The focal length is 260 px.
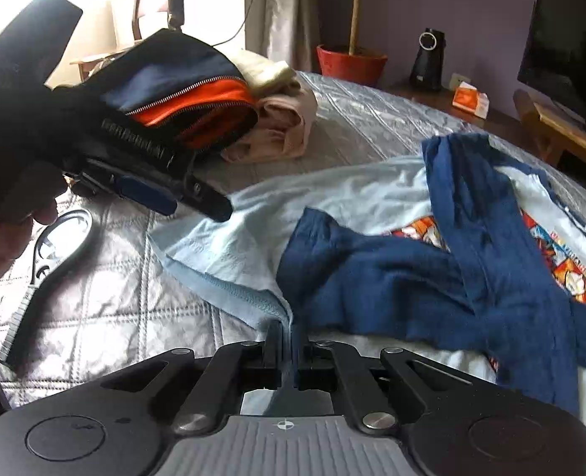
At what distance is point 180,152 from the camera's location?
120 mm

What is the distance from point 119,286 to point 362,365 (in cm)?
16.3

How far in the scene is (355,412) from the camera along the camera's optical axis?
0.056m

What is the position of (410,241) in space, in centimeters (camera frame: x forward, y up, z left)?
(18.3, -0.2, -8.3)

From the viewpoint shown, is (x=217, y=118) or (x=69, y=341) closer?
(x=69, y=341)

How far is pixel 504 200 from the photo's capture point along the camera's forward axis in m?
0.219

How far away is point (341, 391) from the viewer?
71 mm

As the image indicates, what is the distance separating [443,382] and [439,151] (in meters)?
0.236

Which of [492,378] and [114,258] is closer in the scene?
[492,378]

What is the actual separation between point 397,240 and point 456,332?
0.075m

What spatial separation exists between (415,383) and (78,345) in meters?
0.185

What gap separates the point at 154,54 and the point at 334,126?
10.36 inches

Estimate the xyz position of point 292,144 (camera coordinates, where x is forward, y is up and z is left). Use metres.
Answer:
(0.275, 0.097, 0.000)

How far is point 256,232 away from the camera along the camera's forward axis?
0.196m

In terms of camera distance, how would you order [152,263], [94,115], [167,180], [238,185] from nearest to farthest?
1. [94,115]
2. [167,180]
3. [152,263]
4. [238,185]

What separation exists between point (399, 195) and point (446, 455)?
225 mm

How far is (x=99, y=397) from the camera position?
5.2cm

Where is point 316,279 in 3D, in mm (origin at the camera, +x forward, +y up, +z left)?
(169, -25, -15)

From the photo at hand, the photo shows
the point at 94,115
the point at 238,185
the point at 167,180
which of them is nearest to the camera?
the point at 94,115

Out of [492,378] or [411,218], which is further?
[411,218]

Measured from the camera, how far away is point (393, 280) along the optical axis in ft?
0.517

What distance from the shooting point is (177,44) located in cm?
28.3

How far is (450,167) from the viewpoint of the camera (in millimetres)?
220
